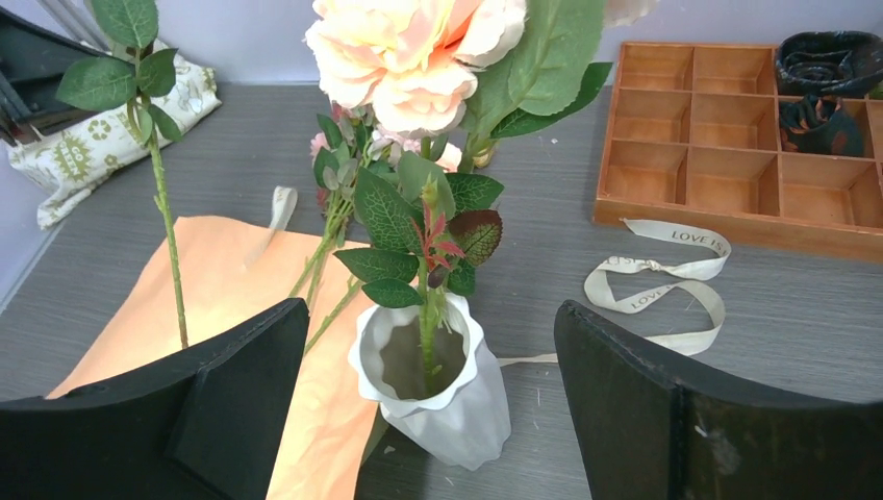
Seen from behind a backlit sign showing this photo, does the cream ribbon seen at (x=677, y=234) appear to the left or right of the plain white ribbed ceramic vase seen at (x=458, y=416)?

left

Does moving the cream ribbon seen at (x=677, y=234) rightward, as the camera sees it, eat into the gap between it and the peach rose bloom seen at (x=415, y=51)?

no

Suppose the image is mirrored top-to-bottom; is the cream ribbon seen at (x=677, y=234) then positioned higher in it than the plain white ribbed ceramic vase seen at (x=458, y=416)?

no

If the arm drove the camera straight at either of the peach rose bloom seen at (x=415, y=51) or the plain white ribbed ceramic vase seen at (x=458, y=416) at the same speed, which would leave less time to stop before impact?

the peach rose bloom

